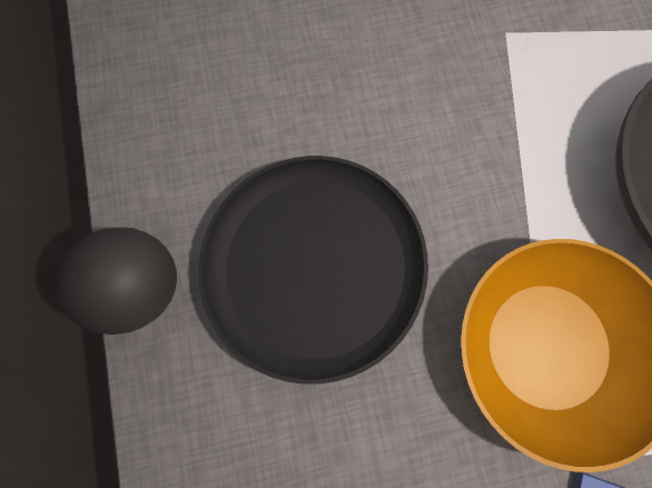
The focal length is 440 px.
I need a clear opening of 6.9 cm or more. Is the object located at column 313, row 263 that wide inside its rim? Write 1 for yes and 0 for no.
1

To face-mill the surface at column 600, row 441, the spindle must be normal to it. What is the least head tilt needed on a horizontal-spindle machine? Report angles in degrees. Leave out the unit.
35

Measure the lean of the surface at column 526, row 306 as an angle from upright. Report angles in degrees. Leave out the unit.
90

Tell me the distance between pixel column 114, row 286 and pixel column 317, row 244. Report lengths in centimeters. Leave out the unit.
12.8

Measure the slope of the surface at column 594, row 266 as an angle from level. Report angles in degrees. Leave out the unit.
55

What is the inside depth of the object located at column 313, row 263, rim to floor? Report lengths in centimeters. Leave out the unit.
1.6

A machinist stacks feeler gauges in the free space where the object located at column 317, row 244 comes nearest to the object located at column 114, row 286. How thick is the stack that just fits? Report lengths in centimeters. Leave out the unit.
1.4

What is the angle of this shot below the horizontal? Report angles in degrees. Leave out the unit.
79

